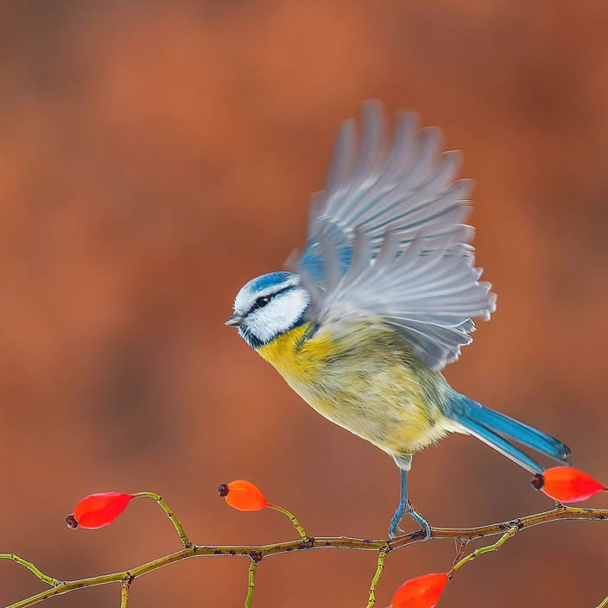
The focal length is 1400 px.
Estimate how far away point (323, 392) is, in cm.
40.7
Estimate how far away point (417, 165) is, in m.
0.365
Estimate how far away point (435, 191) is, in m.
0.367
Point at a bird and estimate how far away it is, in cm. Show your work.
Location: (384, 300)
Edges: (364, 103), (426, 538)
Size in pixels = sqrt((426 - 364)**2 + (538 - 103)**2) = 439 px
Actual size ~ 12.2 cm
Distance = focal length * actual size / size in pixels = 1400 * 12.2 / 439 = 38.9 cm
